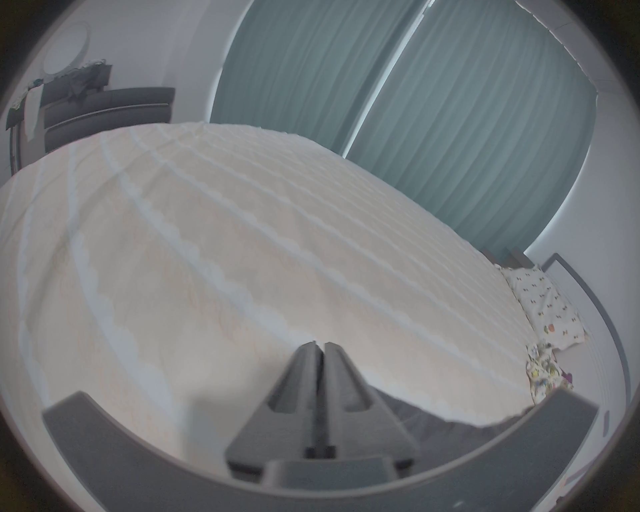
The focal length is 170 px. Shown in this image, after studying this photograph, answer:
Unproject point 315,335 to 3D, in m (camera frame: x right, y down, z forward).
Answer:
(-0.003, 0.057, 0.117)

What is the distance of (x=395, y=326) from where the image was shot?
15.4cm

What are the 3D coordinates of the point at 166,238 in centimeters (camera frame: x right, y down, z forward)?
(-12.9, -1.5, 11.6)

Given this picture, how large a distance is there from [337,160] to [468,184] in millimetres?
1051

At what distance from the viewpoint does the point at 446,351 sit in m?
0.154

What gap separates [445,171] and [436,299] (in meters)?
1.275

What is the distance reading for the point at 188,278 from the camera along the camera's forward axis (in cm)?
10.4

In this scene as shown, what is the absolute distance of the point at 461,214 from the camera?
3.603ft

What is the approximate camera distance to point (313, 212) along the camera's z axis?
251 millimetres

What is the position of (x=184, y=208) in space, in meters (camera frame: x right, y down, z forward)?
(-0.139, -0.049, 0.147)

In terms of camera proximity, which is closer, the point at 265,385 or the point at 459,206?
the point at 265,385

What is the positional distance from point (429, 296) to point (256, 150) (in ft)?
1.560

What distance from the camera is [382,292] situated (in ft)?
0.601

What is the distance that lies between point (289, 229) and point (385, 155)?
1280 mm

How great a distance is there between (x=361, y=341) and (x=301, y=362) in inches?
2.78

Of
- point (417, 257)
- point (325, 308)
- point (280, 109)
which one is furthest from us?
point (280, 109)

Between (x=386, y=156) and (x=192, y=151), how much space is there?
1.262m

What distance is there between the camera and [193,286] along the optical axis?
10.3 cm

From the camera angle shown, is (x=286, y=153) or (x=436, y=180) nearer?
(x=286, y=153)

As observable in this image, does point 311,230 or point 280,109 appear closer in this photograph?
point 311,230

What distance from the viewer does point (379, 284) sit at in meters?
0.192

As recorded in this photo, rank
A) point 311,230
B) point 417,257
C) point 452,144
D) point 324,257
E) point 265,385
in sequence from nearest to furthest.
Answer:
1. point 265,385
2. point 324,257
3. point 311,230
4. point 417,257
5. point 452,144

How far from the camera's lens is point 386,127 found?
1.013 meters
